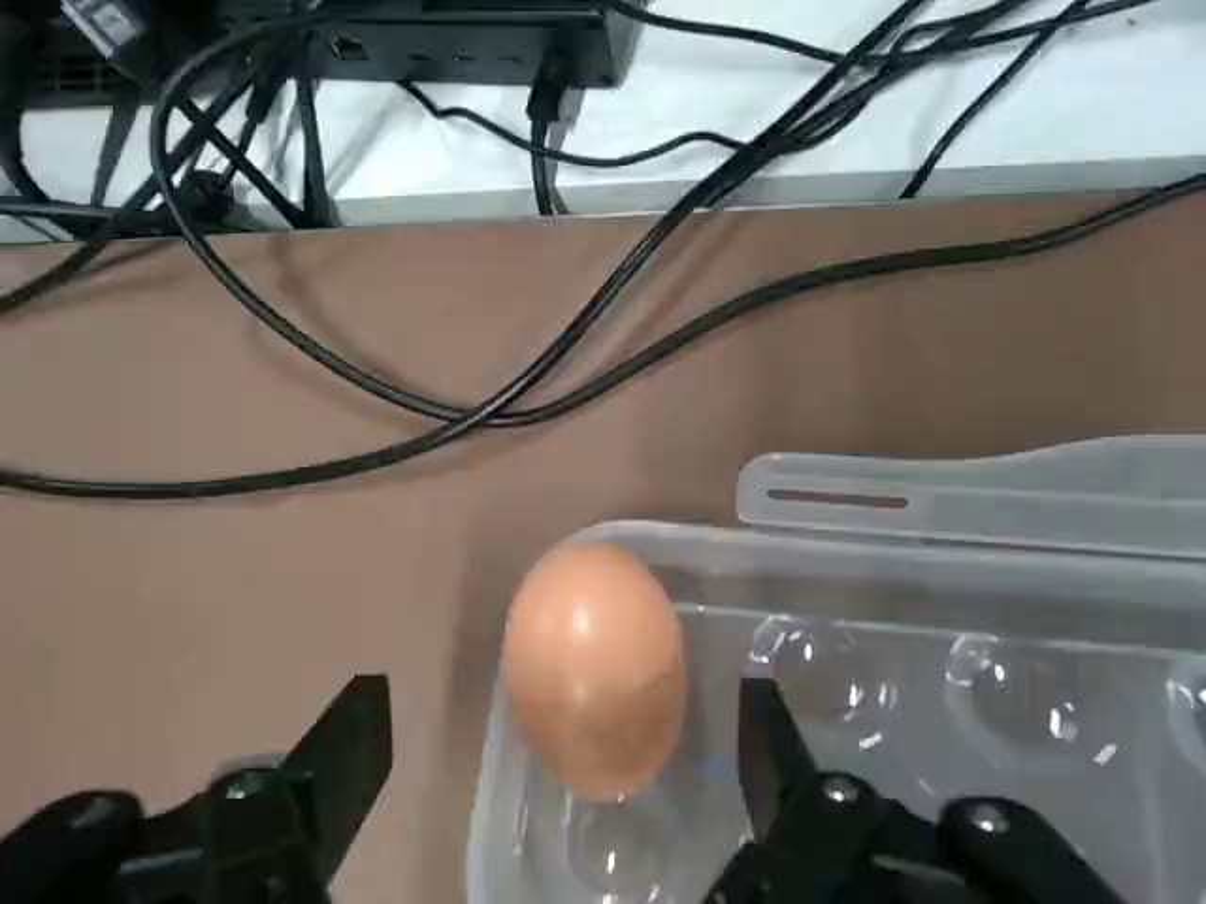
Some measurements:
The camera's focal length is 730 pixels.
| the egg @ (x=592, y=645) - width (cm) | 4.2 |
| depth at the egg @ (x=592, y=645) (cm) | 16.3 |
